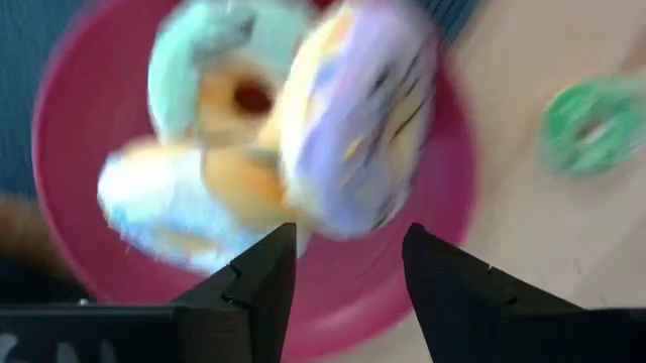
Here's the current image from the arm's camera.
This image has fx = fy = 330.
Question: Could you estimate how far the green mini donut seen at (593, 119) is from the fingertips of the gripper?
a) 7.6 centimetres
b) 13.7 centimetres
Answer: b)

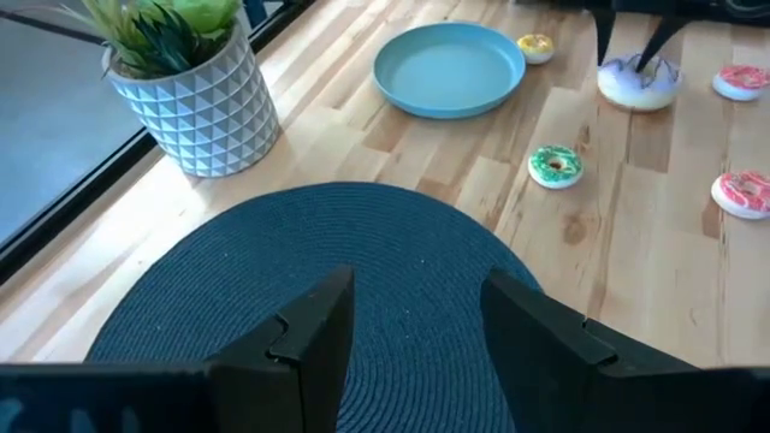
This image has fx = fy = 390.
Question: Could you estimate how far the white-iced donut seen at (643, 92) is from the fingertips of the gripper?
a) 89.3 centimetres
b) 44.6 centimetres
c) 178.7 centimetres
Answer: b)

